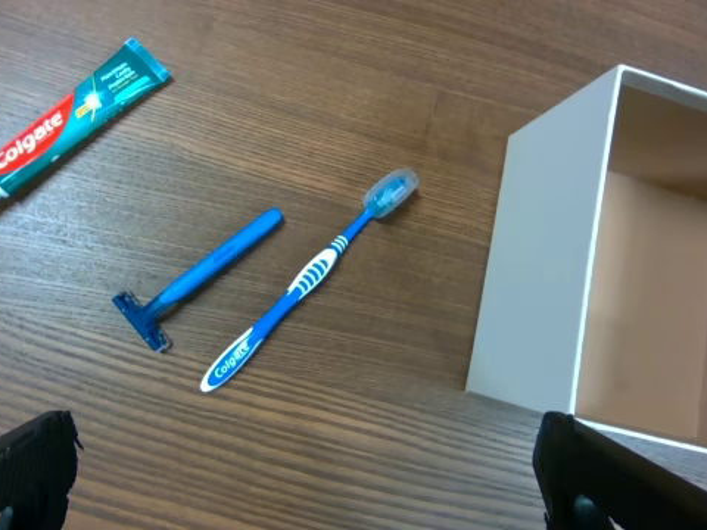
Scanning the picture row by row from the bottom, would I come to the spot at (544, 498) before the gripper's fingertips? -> Yes
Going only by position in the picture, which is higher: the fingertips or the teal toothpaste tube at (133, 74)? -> The teal toothpaste tube at (133, 74)
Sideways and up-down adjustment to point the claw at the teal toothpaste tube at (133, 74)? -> Left: 0.109 metres; up: 0.049 metres
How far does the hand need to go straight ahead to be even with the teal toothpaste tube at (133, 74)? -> 0.248 metres
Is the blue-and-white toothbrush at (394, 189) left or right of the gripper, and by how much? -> Right: 0.054 metres
